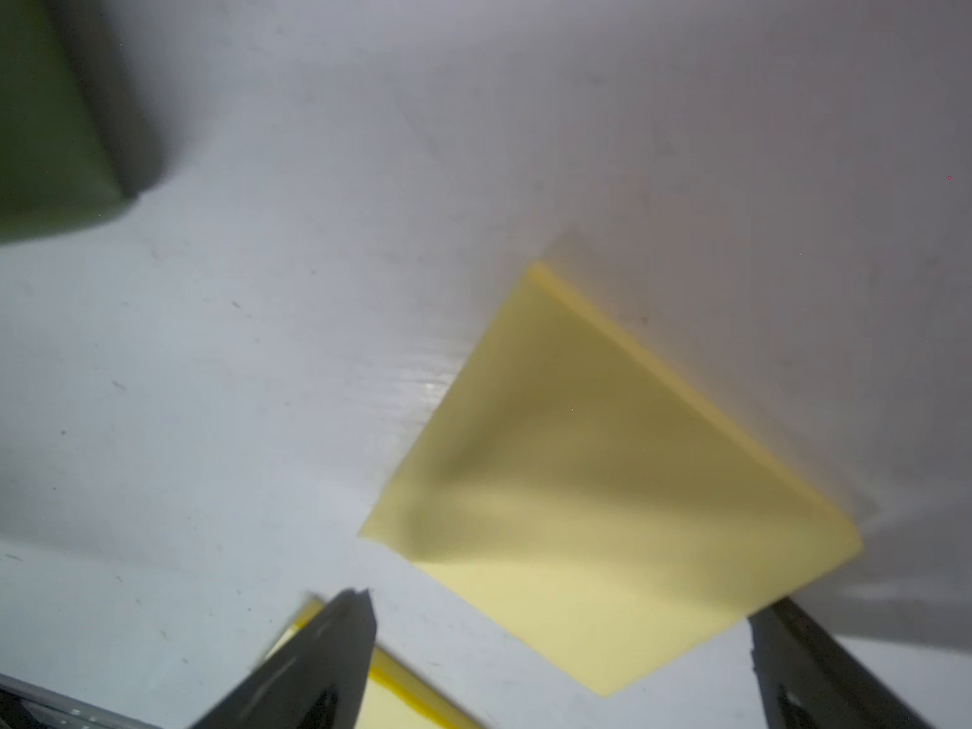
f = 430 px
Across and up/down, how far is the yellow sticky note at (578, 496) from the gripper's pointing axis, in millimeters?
5 mm right / 25 mm up
